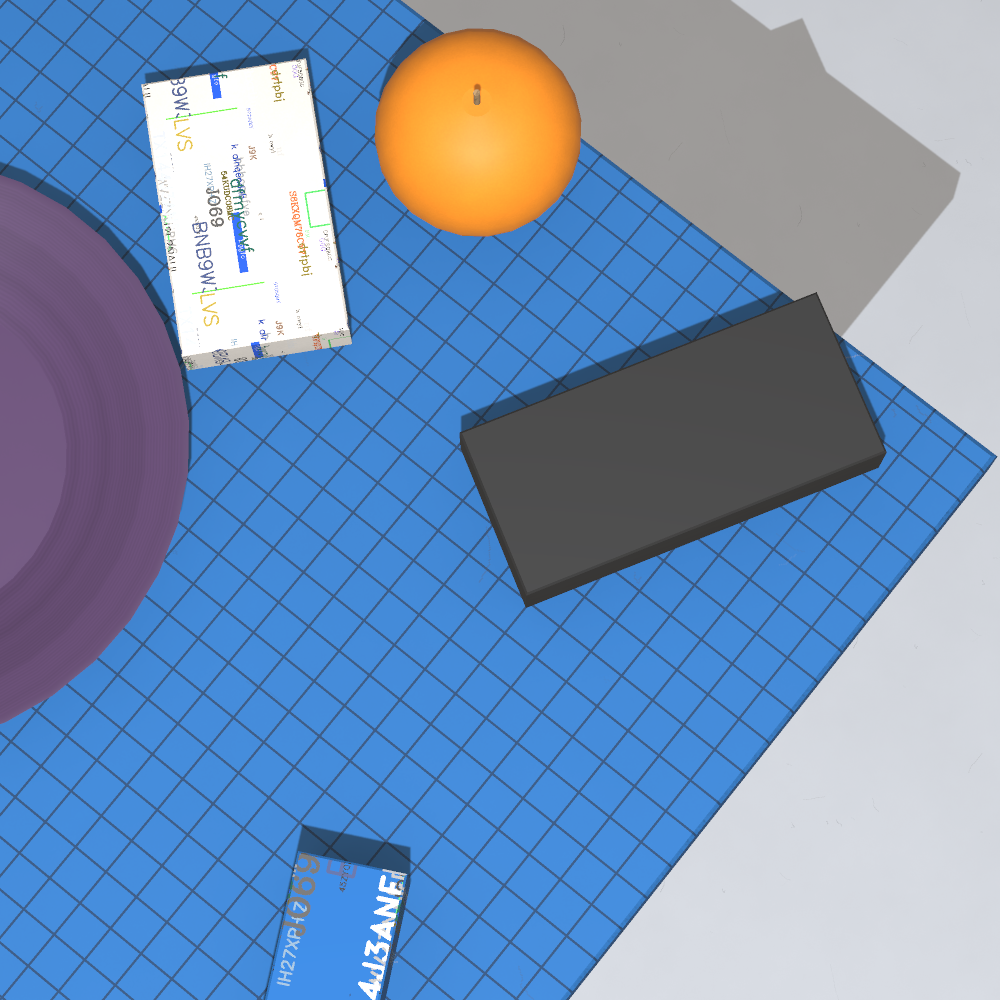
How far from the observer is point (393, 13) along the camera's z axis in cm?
121.5

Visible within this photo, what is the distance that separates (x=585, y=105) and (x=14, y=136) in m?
0.93

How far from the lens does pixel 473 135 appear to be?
3.714 feet

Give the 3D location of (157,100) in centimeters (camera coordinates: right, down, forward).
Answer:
(-13.0, -15.1, 118.4)

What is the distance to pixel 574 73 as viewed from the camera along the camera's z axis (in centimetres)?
209.8

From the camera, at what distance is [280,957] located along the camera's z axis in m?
1.10

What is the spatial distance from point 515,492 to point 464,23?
39.76 inches

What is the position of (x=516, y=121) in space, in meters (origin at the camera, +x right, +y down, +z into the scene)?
(0.006, -0.137, 1.134)

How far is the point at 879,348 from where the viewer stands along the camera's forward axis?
2059mm

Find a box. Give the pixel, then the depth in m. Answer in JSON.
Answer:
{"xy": [246, 214], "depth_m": 1.175}

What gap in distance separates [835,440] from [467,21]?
101.2 cm

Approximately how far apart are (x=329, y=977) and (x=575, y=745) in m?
0.13

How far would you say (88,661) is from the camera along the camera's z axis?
3.744 ft

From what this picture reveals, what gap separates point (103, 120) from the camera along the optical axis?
120.7 centimetres

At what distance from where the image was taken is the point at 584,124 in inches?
82.32
